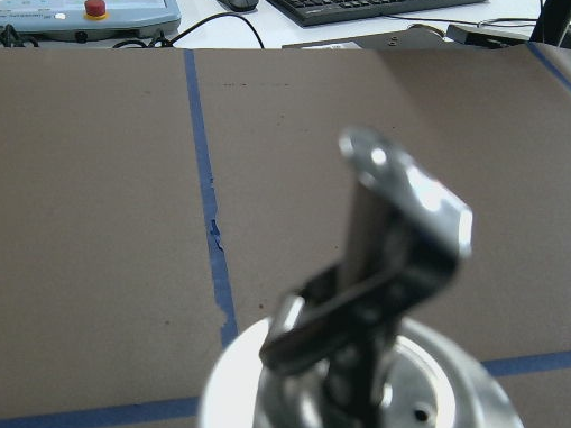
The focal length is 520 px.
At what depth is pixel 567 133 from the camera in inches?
19.86

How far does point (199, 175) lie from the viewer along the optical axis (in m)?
0.391

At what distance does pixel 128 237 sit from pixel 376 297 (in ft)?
0.772

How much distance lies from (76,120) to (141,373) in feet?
0.821

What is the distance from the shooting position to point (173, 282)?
31.0 centimetres

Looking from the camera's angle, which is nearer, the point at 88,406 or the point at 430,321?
the point at 88,406

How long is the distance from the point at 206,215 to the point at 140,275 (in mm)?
69

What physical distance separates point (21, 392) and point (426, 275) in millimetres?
215

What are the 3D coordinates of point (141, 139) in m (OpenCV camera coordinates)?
(-0.116, -0.060, 0.417)

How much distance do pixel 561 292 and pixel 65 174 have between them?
13.80 inches

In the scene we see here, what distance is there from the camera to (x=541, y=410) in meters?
0.277

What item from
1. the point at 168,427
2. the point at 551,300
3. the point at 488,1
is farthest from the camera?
the point at 488,1

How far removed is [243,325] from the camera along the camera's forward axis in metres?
0.294

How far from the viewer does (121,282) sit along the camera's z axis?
12.02 inches

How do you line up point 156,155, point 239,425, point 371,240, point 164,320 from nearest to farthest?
point 371,240 → point 239,425 → point 164,320 → point 156,155

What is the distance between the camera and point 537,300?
0.336 metres

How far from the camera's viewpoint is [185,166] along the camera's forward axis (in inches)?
15.65

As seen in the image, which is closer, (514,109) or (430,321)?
(430,321)

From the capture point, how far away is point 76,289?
298mm

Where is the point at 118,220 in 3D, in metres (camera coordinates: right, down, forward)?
(-0.113, 0.005, 0.344)

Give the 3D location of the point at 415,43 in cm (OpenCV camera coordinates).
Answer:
(17.4, -22.9, 71.5)

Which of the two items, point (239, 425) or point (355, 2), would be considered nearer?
point (239, 425)

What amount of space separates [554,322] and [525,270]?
0.143 ft
